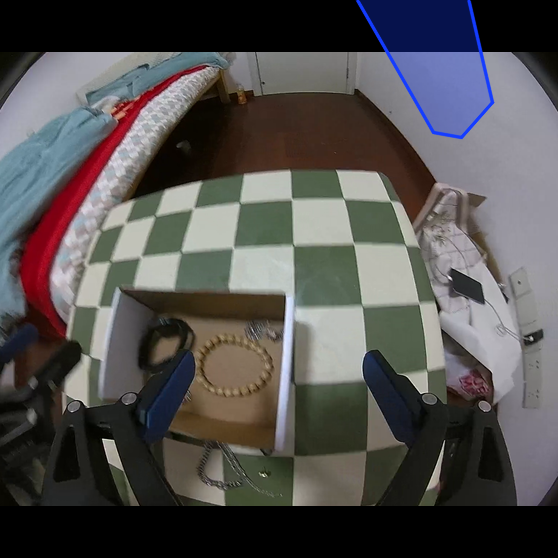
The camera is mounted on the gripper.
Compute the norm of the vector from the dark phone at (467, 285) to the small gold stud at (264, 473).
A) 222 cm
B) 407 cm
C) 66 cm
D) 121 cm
C)

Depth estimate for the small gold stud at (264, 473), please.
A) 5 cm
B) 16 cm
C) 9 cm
B)

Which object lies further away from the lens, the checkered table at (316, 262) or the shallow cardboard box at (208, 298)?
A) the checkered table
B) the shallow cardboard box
A)

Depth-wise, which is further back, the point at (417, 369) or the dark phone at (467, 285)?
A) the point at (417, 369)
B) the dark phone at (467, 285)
B)

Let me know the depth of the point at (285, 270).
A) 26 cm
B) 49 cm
A)

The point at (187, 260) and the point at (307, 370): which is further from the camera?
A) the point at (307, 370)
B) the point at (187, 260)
B)

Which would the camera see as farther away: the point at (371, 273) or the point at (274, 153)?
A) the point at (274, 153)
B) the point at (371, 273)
A)

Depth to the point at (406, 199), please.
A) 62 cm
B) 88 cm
B)

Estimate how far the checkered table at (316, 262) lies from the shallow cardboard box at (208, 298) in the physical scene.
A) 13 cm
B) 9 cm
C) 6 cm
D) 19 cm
A)

